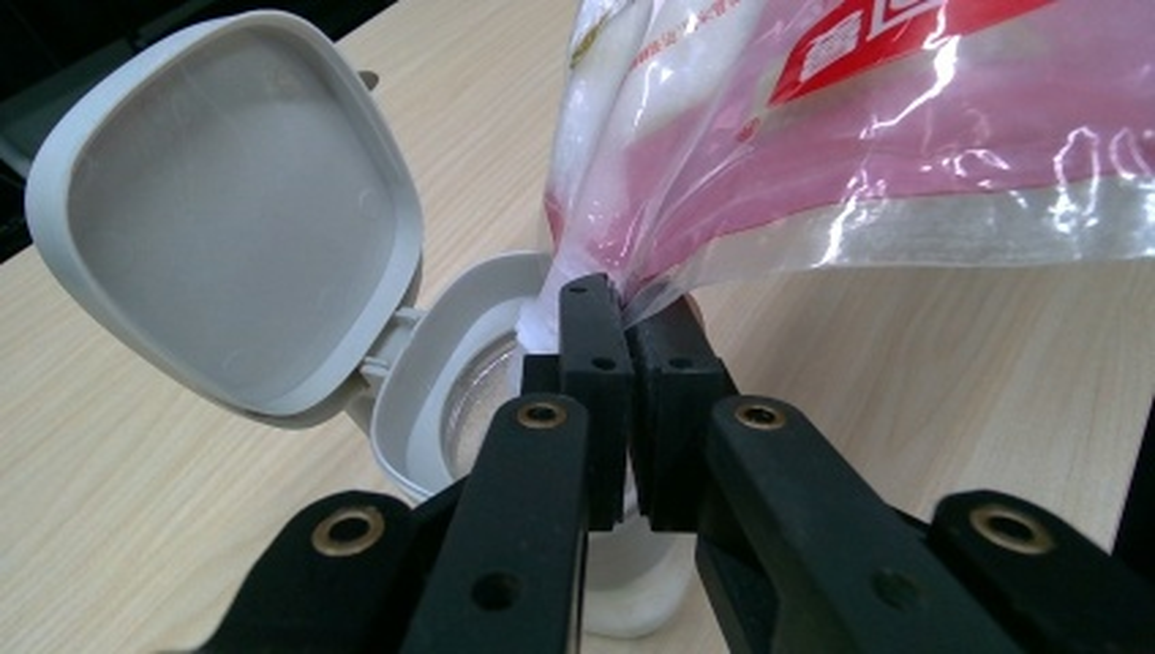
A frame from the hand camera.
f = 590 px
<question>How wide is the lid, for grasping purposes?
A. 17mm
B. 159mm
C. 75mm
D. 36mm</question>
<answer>C.</answer>
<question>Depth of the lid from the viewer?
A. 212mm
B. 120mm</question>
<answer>B.</answer>
